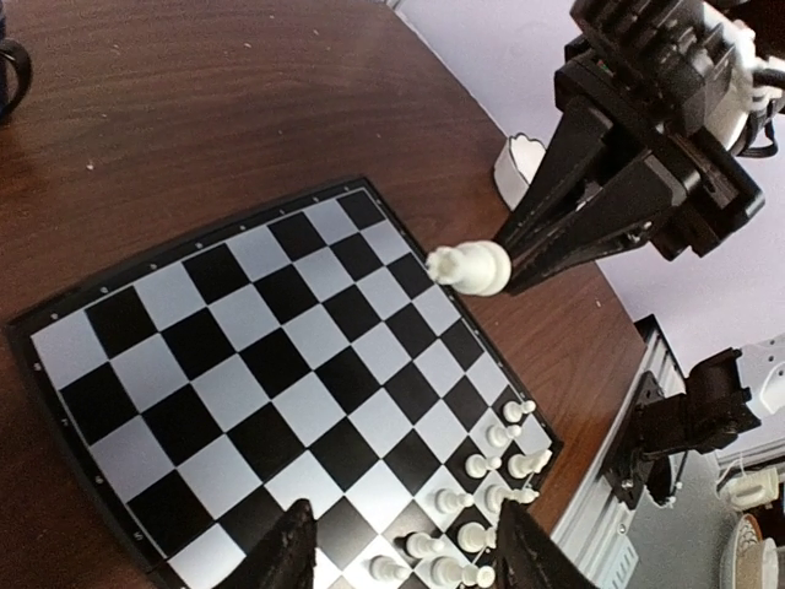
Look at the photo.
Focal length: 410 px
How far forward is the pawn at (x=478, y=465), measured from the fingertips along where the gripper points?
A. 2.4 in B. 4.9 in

B.

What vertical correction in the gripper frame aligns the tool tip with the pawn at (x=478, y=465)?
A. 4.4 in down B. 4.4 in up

A.

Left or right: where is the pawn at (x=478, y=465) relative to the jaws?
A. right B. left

A.

